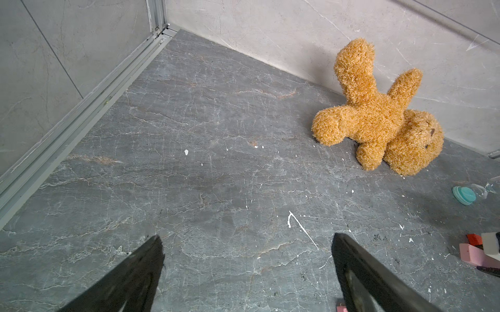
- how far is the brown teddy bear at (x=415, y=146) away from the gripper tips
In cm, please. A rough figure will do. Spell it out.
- Forty-three centimetres.
